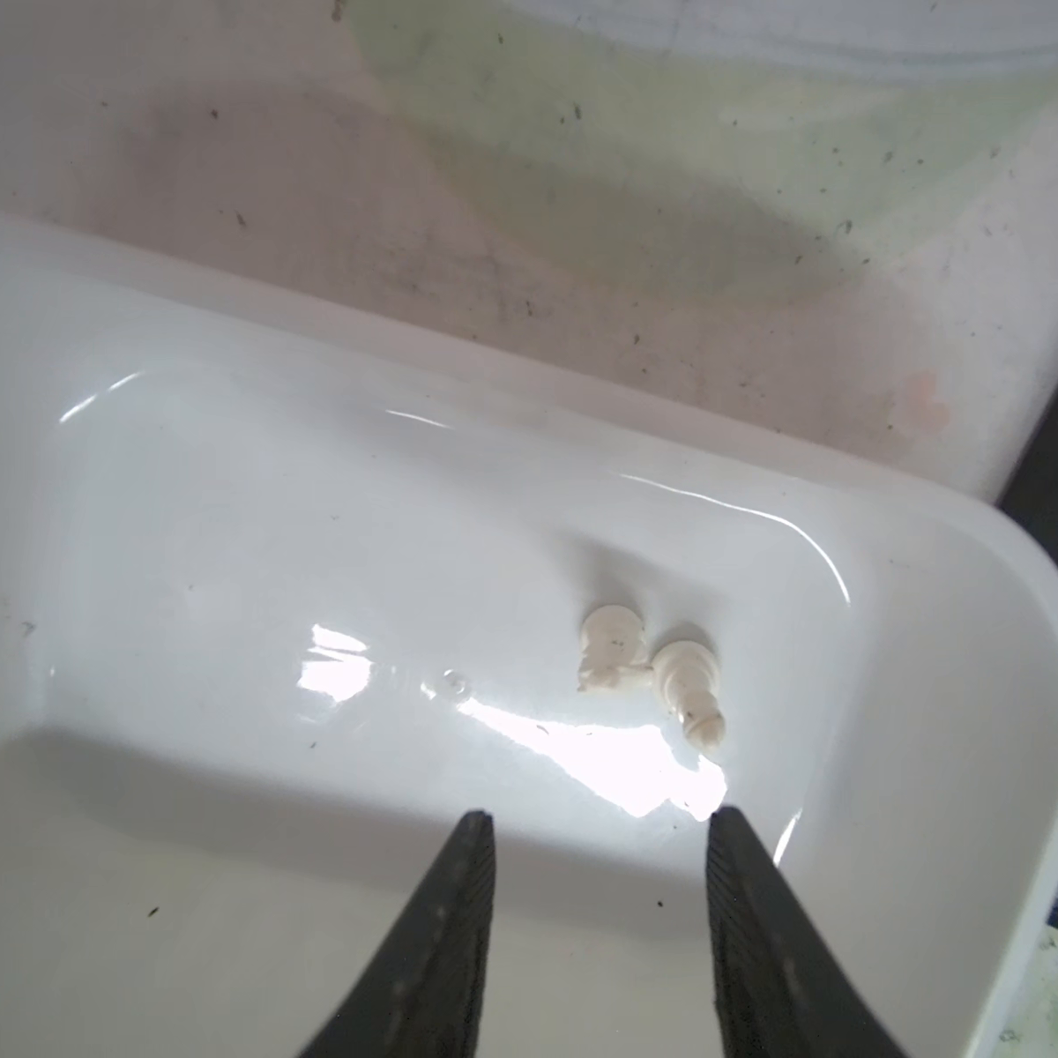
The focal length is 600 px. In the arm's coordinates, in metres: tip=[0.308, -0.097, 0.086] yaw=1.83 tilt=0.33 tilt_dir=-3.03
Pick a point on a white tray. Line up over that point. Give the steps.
White tray: at (1051, 642)
Going straight down, the gripper lands at: (587, 685)
Offset right in the picture ≈ 0.081 m
Offset up in the picture ≈ 0.027 m
Picture right, in the arm's axes = (cos(yaw), sin(yaw)) = (cos(1.83), sin(1.83)) = (-0.256, 0.967)
Picture up, in the arm's axes = (-sin(yaw), cos(yaw)) = (-0.967, -0.256)
Move = offset right * picture right + offset up * picture up = 0.081 * (-0.256, 0.967) + 0.027 * (-0.967, -0.256) = (-0.047, 0.071) m
New position = tip + move = (0.308, -0.097) + (-0.047, 0.071) = (0.261, -0.026) m
Distance to move = sqrt((-0.047)^2 + 0.071^2) = 0.085 m
Lined up to begin with (within 0.02 m)? 0.085 >= 0.02, so no
